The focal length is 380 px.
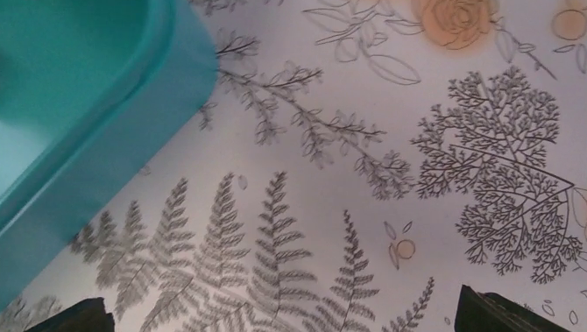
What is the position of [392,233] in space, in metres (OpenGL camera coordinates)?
(0.038, -0.026, -0.144)

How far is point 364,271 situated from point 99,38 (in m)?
0.132

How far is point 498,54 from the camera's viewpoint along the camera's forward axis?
14.3 centimetres

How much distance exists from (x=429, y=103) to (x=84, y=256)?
145mm

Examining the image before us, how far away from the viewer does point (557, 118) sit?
144 mm

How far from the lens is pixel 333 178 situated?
5.65 inches

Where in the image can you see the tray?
(43,147)

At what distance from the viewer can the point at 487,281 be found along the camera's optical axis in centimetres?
14.5

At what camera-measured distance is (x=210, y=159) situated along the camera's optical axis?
0.143m

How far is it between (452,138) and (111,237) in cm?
13.6

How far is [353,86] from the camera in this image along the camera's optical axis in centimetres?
14.3

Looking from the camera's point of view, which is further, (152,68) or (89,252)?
(89,252)

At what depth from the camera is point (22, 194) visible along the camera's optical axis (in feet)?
0.288

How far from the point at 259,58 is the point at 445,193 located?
0.087 meters

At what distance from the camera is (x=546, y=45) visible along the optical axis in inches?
5.63

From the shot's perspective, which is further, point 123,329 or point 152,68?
point 123,329

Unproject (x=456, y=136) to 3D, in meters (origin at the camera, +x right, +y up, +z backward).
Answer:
(0.061, 0.011, -0.143)

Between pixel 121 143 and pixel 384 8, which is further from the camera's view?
pixel 384 8
